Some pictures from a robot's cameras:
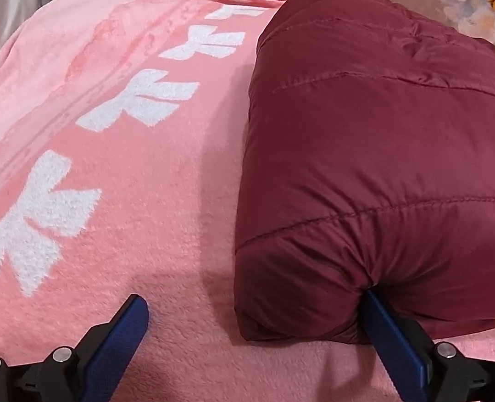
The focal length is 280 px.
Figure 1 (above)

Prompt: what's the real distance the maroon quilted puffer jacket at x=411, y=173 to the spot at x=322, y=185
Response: ~3.0cm

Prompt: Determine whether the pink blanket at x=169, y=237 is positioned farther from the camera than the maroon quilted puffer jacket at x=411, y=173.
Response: Yes.

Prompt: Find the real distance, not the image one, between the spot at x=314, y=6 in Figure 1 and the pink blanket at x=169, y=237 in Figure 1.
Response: It's about 17.5cm.

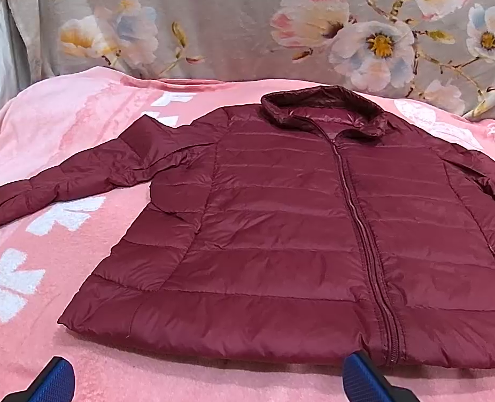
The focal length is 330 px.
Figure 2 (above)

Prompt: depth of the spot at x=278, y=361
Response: It's about 20.3cm away.

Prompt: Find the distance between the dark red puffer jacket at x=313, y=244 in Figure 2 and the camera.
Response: Approximately 30.7cm.

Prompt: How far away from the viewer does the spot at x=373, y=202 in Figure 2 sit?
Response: I'd say 38.8cm.

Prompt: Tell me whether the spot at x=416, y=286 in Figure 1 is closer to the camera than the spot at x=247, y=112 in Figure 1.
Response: Yes.

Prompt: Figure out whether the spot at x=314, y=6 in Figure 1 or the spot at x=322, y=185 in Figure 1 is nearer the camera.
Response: The spot at x=322, y=185 in Figure 1 sits closer.

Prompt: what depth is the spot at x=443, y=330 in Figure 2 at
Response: Close to 20.6cm.

